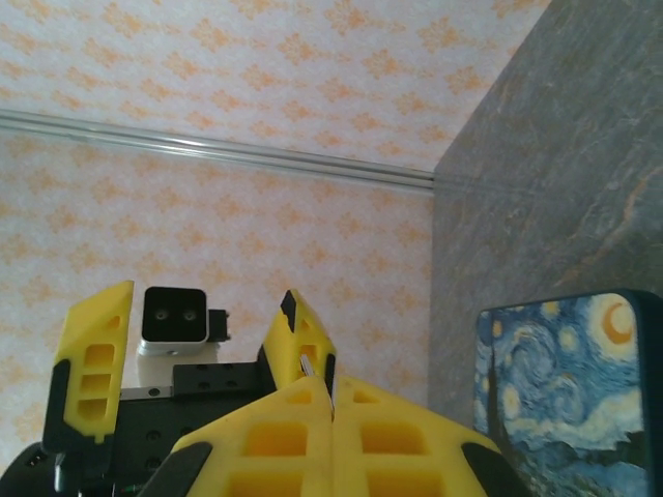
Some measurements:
Guess how far the key @ (308, 367) is from the lens. I need it in millimeters. No need to be exact. 203 mm
Which is closer to the camera if you compare point (68, 426) and point (531, 91)? point (68, 426)
distance from camera to point (400, 184), in millimeters? No need to be exact. 857 mm
Given point (574, 253) and point (130, 182), return the one closer to the camera. point (574, 253)
Which is at less depth: point (639, 234) or point (394, 233)? point (639, 234)
